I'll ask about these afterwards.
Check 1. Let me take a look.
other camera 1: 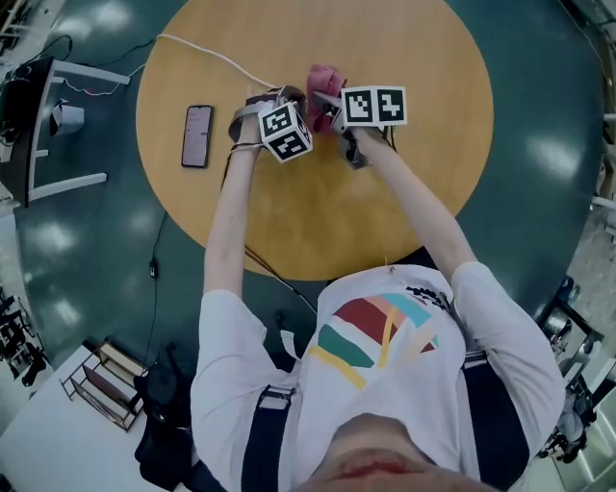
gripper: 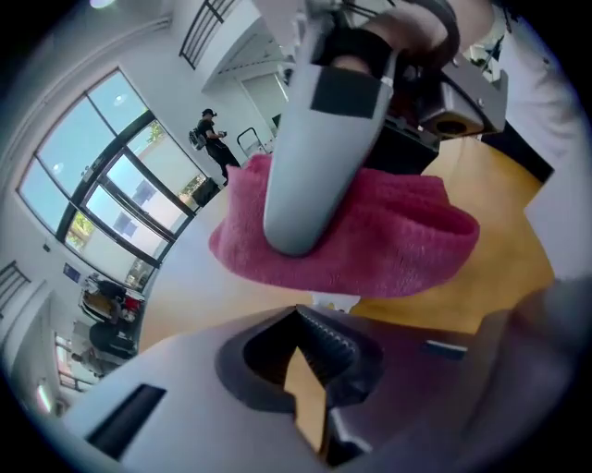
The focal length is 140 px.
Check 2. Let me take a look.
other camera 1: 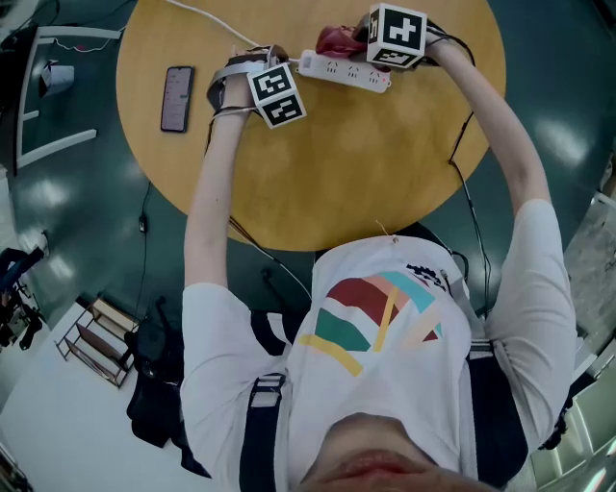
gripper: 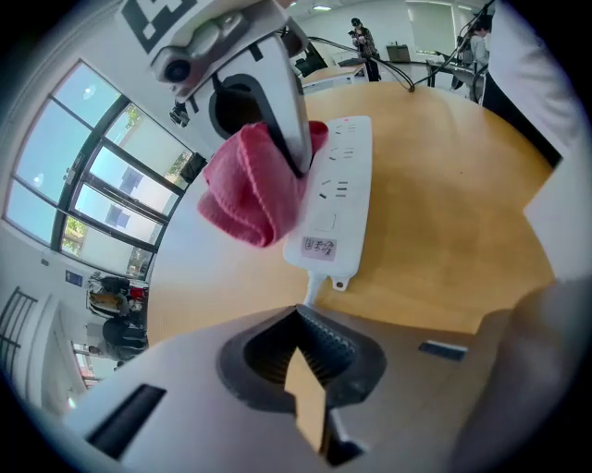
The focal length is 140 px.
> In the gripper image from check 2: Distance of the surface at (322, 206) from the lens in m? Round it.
0.1
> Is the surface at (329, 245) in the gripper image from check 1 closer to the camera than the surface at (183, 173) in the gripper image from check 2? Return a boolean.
true
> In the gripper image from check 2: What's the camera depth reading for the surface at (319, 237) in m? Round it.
0.1
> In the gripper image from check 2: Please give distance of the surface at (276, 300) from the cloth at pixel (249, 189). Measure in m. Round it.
0.1
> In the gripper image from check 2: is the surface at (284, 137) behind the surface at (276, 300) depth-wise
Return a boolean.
false
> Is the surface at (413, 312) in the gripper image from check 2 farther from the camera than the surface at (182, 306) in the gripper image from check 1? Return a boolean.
false
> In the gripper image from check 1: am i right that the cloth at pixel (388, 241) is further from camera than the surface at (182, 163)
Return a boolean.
false
